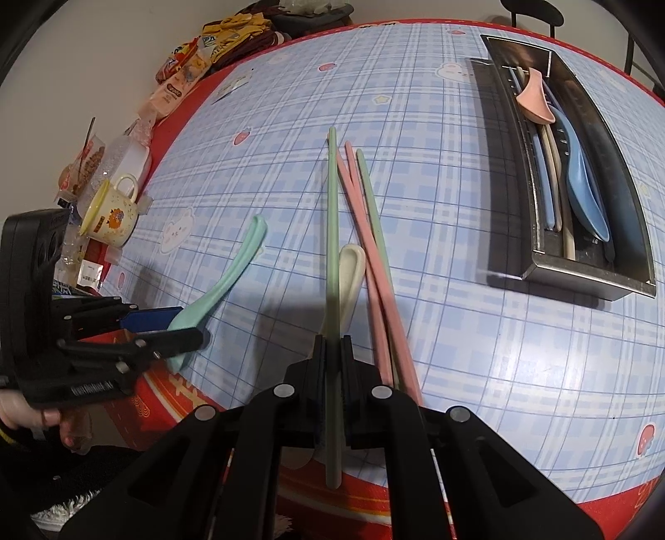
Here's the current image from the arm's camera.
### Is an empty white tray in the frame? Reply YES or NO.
NO

### What is the depth value of the spot at pixel (x=360, y=137), in m?
0.197 m

### how far between the spot at pixel (x=321, y=271) and the spot at pixel (x=216, y=352)
Give it in m.
0.106 m

### Guess how far the cream spoon is from the lens. Give it in m.
0.151 m

### Range to the green chopstick located at (x=331, y=208), in m?
0.169 m

### Estimate the distance between the camera and the blue plaid cloth located at (x=479, y=354). Give it in m.
0.117 m

